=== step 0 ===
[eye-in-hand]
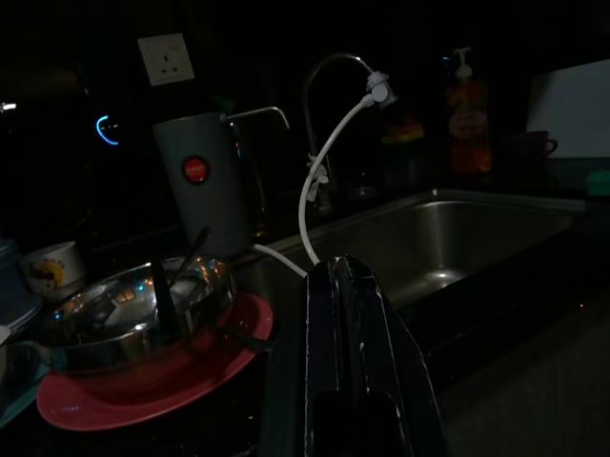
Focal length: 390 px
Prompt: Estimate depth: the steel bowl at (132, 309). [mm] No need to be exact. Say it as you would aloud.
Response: three hundred eighty-eight millimetres

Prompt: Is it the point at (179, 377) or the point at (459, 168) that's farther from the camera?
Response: the point at (459, 168)

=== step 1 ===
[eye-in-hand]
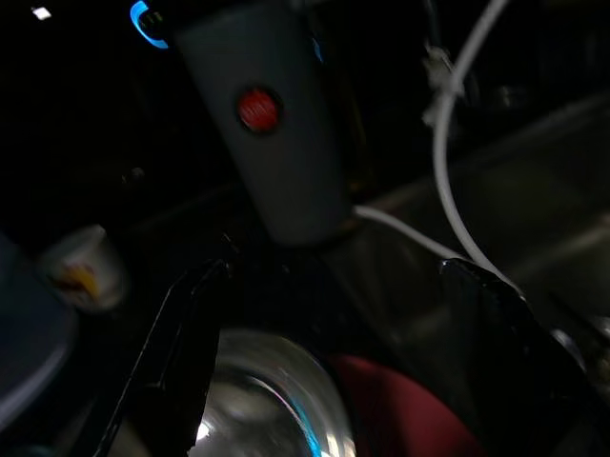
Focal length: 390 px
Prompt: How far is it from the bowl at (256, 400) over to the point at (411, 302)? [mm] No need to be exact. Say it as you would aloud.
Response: three hundred sixty-four millimetres

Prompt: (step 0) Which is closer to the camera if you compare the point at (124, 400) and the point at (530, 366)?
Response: the point at (124, 400)

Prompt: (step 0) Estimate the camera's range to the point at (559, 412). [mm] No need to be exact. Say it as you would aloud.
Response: four hundred fifty-eight millimetres

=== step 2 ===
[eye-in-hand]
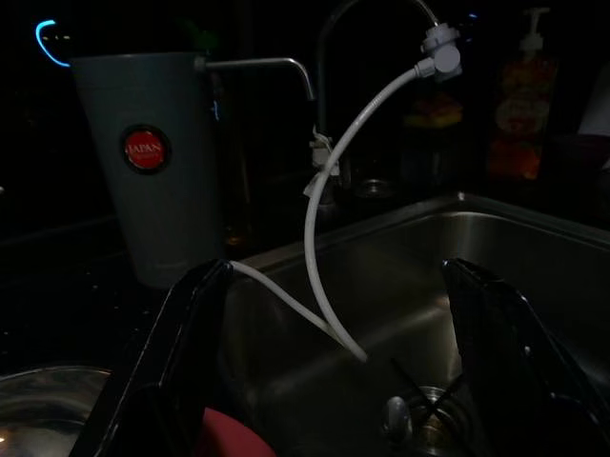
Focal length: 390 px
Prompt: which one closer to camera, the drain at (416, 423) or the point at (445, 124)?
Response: the drain at (416, 423)

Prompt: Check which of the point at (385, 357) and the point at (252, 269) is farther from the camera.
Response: the point at (385, 357)

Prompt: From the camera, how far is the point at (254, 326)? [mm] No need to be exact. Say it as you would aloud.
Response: four hundred ninety-seven millimetres

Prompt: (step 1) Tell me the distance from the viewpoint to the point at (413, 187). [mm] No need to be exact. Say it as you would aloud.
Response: five hundred millimetres

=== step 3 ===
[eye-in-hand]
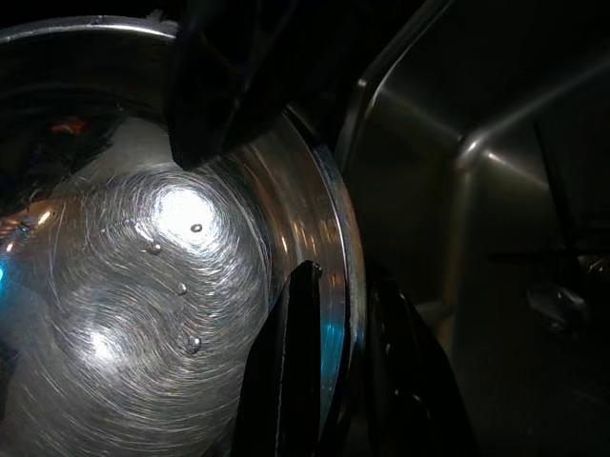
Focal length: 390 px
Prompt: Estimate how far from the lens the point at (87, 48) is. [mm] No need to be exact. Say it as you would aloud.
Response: one hundred fourteen millimetres

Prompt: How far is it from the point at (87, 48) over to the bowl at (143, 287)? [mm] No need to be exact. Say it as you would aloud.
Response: seventy-six millimetres

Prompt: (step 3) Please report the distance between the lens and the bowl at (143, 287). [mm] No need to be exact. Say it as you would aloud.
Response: one hundred thirty-one millimetres

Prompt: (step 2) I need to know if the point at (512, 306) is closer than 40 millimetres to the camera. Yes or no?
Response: no

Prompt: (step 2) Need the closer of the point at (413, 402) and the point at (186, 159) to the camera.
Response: the point at (186, 159)

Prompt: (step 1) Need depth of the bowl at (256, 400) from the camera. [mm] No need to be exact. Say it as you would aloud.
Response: one hundred ninety-nine millimetres

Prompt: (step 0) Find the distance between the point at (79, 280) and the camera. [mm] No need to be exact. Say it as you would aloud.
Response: six hundred forty-one millimetres

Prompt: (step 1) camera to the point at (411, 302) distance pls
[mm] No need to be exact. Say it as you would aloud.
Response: five hundred twenty-two millimetres

